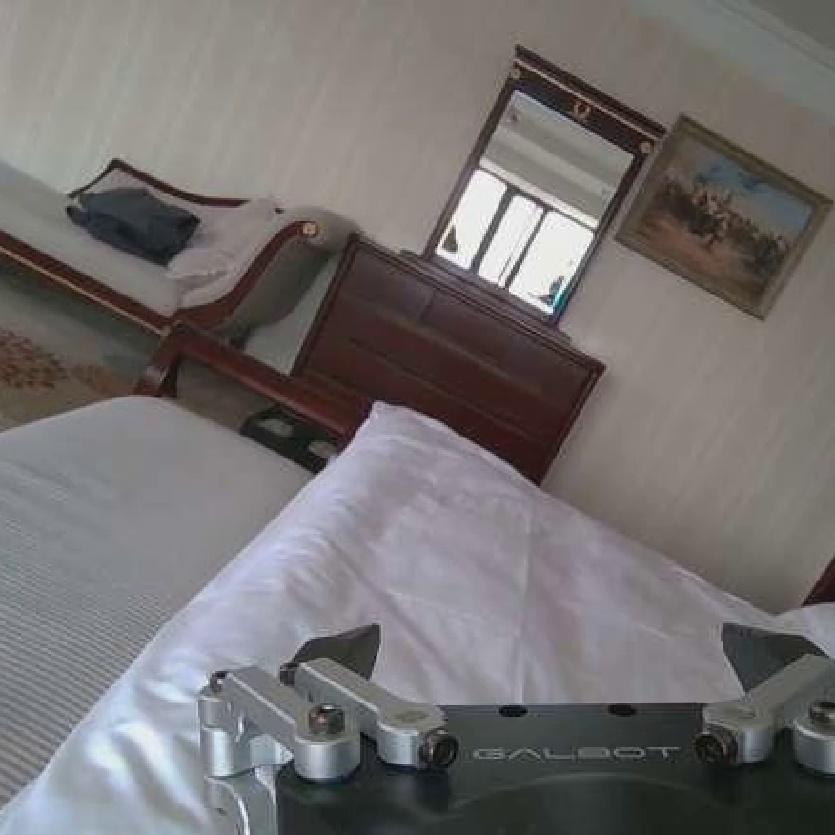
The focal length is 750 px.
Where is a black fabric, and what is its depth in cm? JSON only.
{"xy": [124, 218], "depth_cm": 286.9}
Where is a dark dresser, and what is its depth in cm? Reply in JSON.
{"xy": [405, 332], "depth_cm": 307.5}
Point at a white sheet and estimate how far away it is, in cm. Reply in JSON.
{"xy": [506, 599], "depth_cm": 99.8}
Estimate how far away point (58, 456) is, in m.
1.13
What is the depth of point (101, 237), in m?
2.86
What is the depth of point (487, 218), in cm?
338.8
